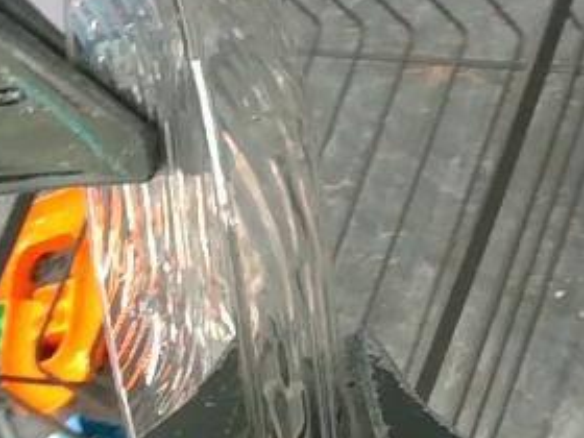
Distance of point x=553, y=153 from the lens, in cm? 38.8 centimeters.
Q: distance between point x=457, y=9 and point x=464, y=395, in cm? 19.4 centimeters.
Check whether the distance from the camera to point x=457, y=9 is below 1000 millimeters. Yes.
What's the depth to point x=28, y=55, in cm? 21.4 centimeters.
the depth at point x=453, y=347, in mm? 386 millimeters.
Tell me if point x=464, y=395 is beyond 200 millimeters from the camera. Yes.
